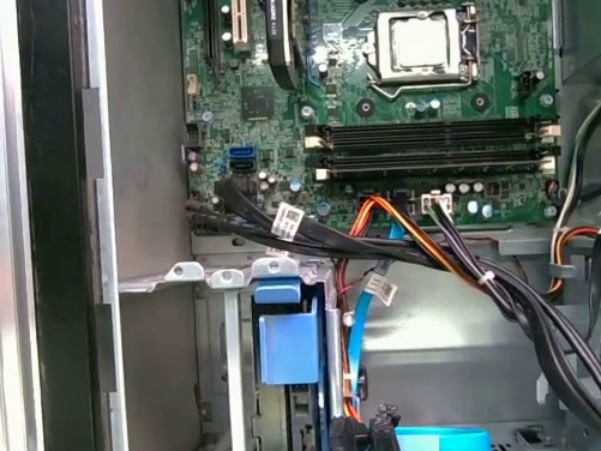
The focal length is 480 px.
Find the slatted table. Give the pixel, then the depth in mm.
I don't see any slatted table in this image.
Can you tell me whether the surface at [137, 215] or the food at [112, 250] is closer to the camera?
I'd need a view that shows the food, and this one doesn't.
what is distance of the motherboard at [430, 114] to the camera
Its depth is about 308mm.
